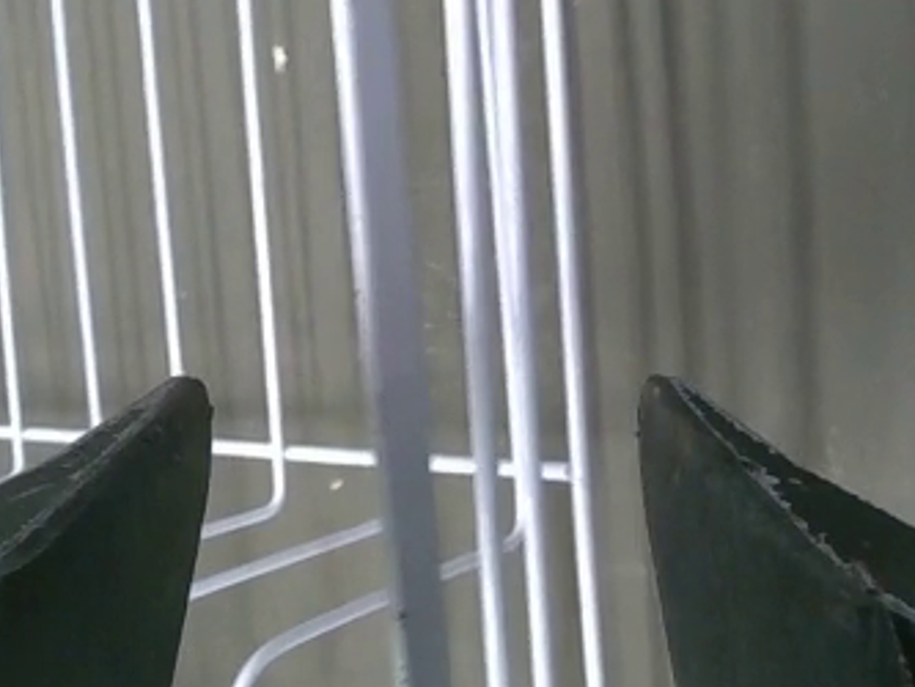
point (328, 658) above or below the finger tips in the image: below
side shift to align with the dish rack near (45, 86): 11.0 centimeters left
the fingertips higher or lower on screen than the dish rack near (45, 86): lower
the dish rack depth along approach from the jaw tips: 15.1 centimeters
